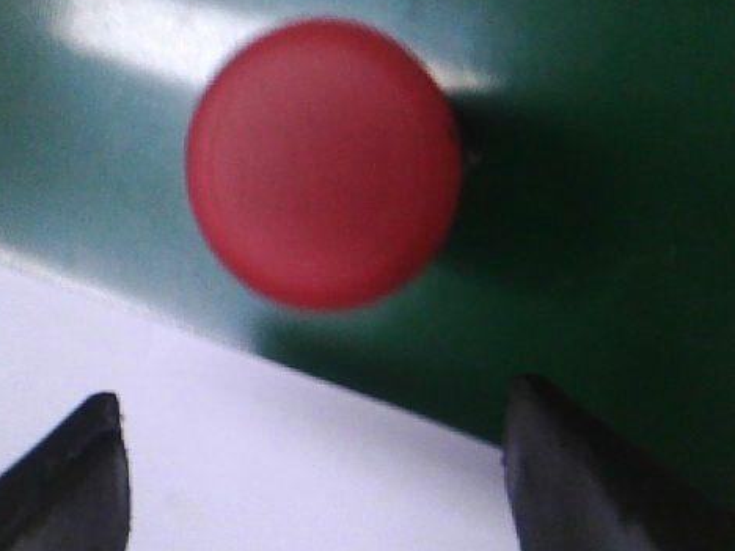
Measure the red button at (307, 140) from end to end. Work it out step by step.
Physical span: about 4.0 cm
Edges: (246, 49), (402, 283)
Apparent span = sqrt((402 - 246)^2 + (283 - 49)^2) = 281 px
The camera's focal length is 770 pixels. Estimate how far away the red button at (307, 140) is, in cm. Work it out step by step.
Distance = focal length * physical span / apparent span = 770 * 4.0 / 281 = 11.0 cm
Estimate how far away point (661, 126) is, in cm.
16.4
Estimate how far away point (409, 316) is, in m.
0.18
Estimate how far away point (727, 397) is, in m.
0.17
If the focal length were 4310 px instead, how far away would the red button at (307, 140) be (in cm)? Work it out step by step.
Distance = focal length * physical span / apparent span = 4310 * 4.0 / 281 = 61.4 cm
